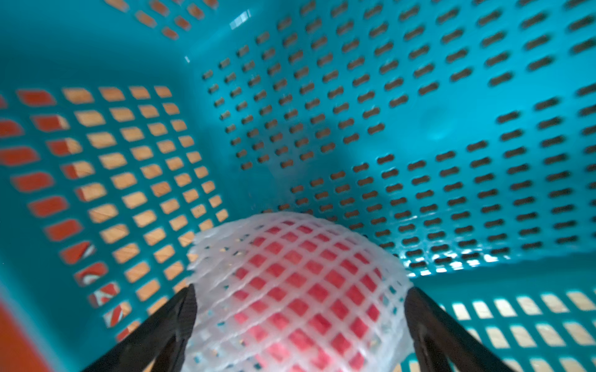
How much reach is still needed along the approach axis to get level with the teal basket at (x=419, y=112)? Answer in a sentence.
The along-axis distance from the fingertips to the teal basket at (x=419, y=112) works out to 5.6 cm.
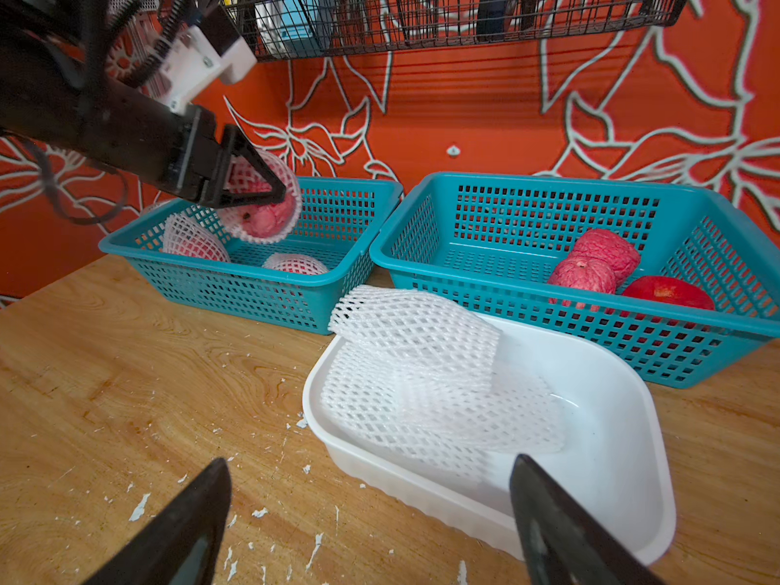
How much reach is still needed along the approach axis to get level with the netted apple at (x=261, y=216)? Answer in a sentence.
The along-axis distance from the fingertips to the netted apple at (x=261, y=216) works out to 27.7 cm.
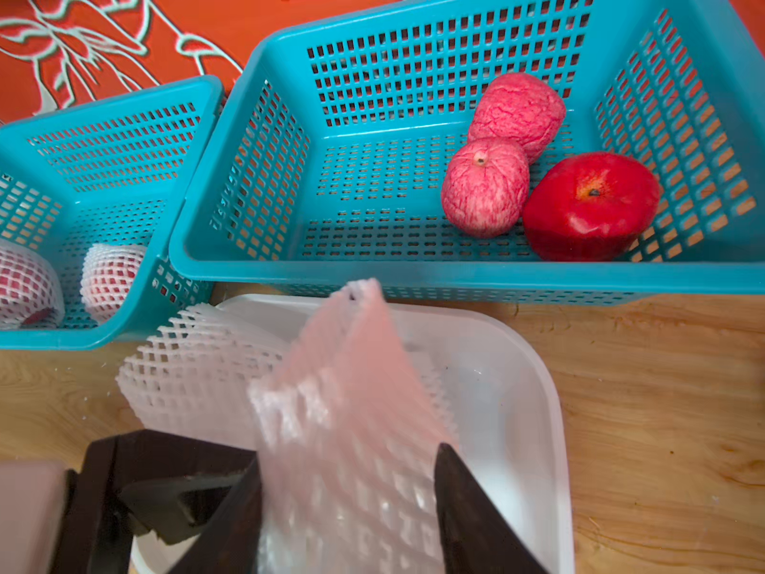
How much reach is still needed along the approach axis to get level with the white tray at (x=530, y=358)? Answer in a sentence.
The along-axis distance from the fingertips to the white tray at (x=530, y=358) works out to 7.7 cm.
